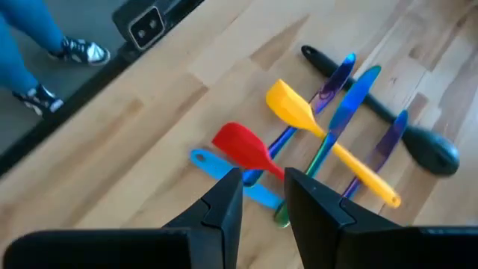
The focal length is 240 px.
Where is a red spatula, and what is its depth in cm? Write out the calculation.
Position in the image: (236, 140)
Opposite edges: (242, 166), (261, 142)
Span in pixels = √((261 - 242)² + (166 - 142)²) = 31 px
Actual span ≈ 3.5 cm
Distance from the camera = focal length · actual span / span in pixels = 240 · 3.5 / 31 = 27.1 cm
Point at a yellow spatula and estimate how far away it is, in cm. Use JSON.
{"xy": [287, 104], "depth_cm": 29.0}
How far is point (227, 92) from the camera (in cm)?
31.3
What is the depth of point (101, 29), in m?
1.220
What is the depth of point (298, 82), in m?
0.328
